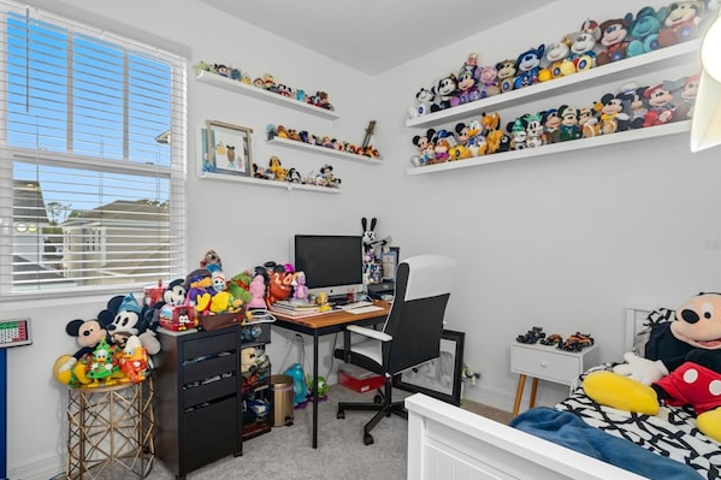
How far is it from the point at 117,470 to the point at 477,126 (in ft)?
9.63

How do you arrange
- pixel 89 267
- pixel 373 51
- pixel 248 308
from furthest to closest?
pixel 373 51, pixel 248 308, pixel 89 267

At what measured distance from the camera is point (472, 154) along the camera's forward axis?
2.76 m

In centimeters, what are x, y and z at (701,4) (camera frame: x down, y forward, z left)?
(-114, 190, -164)

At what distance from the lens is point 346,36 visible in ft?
9.46

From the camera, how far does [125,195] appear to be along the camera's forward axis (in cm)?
218

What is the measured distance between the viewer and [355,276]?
288 cm

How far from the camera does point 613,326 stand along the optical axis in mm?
2263

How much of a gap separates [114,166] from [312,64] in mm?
1686

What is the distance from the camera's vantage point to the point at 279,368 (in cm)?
287

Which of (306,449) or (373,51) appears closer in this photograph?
(306,449)

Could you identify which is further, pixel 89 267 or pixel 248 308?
pixel 248 308

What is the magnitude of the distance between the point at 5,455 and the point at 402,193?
9.32 feet

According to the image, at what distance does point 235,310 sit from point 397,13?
2.15m

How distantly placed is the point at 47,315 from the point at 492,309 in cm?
261

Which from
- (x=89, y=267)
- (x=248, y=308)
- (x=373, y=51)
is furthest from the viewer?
(x=373, y=51)

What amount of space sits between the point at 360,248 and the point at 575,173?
1.49m

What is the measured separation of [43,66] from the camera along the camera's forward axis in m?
1.91

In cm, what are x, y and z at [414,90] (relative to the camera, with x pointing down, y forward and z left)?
(-124, 327, -45)

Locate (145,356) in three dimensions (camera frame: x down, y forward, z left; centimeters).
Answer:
(57, 190, 105)

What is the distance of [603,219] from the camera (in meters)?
2.31

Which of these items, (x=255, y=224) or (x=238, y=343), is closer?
(x=238, y=343)

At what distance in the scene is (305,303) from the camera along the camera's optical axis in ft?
8.19
